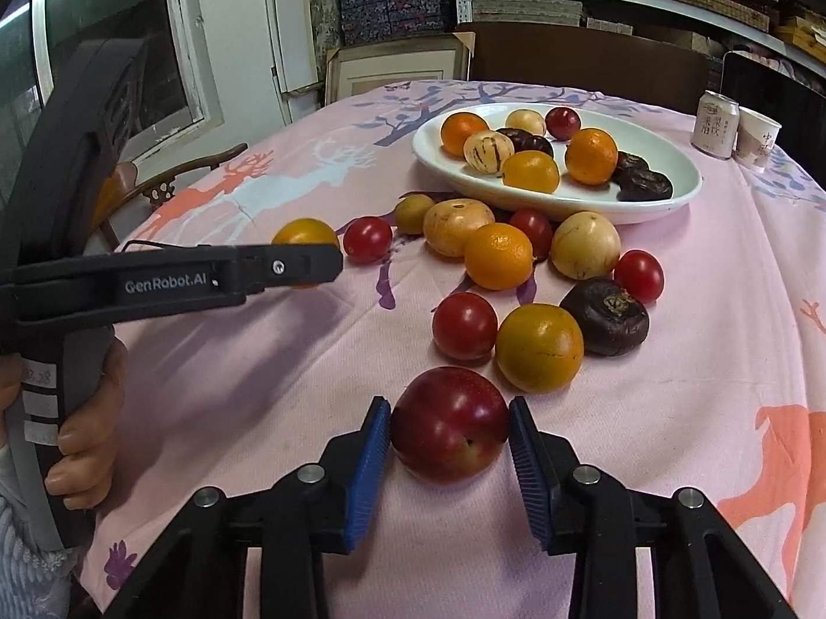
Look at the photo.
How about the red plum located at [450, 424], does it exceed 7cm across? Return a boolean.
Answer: false
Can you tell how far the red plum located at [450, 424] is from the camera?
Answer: 10.7cm
